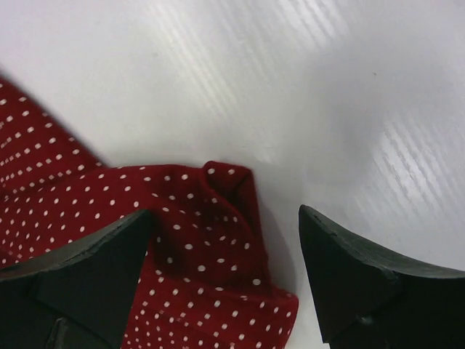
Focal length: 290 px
### Sideways, where's the red skirt near <110, 197> compared to the fingertips?
7.0 cm left.

